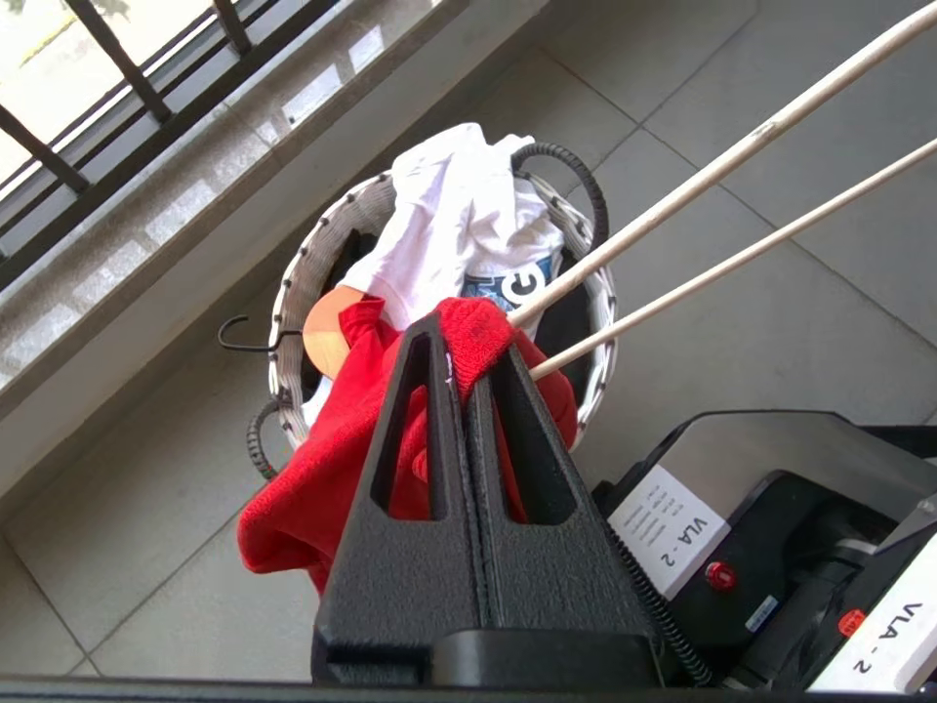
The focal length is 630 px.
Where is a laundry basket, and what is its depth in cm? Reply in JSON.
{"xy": [359, 213], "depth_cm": 71.8}
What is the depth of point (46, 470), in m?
0.970
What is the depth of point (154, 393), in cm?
102.9
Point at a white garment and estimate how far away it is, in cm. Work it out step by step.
Pixel: (468, 245)
Opposite edges: (368, 254), (541, 200)
Span in the image = √((541 − 368)² + (254 − 200)²) = 181 px
Actual span ≈ 18.5 cm
Distance from the camera = focal length × actual span ÷ span in the image = 630 × 18.5 ÷ 181 = 64.4 cm
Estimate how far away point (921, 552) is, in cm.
44.4
